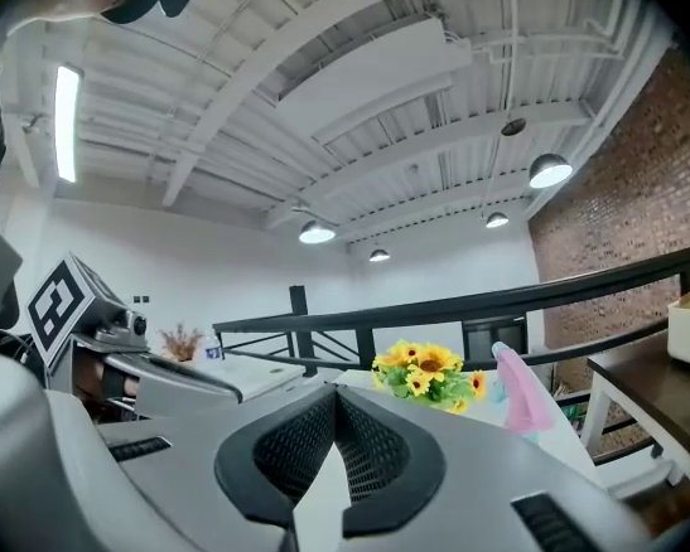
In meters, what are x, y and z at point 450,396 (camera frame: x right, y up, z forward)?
(0.170, -0.189, 0.248)

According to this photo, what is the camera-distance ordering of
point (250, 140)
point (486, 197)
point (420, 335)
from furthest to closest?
point (420, 335) > point (486, 197) > point (250, 140)

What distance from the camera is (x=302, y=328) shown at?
38.43 inches

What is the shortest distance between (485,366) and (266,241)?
149.78 inches

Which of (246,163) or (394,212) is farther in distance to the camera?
(394,212)

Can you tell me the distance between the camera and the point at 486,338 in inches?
172.14

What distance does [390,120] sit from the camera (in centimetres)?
189.3

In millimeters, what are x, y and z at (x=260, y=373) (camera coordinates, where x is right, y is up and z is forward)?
(-407, -471, 806)

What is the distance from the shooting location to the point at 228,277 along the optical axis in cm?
287.7

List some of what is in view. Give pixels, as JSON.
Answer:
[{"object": "spray bottle", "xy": [525, 393]}]

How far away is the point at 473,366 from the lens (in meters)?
0.545

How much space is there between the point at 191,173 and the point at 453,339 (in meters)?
6.346

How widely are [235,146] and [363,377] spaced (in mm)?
2683

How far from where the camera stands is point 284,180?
2.769m

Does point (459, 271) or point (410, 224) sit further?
point (410, 224)

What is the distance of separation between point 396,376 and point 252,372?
0.826 metres

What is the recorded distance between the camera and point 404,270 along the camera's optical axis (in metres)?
5.024

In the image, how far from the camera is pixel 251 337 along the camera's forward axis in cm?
284.8
